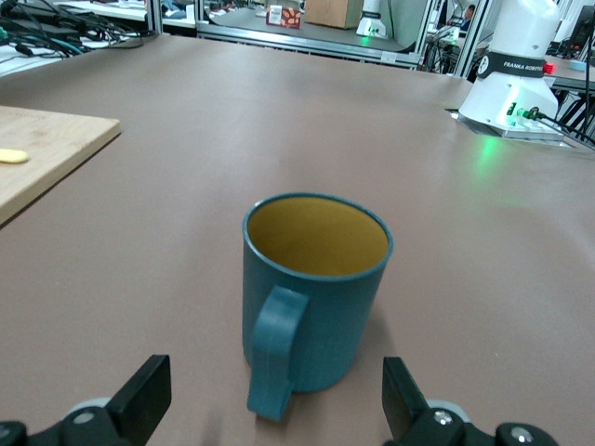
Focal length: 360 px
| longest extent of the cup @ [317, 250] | 4.6 in |
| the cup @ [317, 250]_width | 2.8 in |
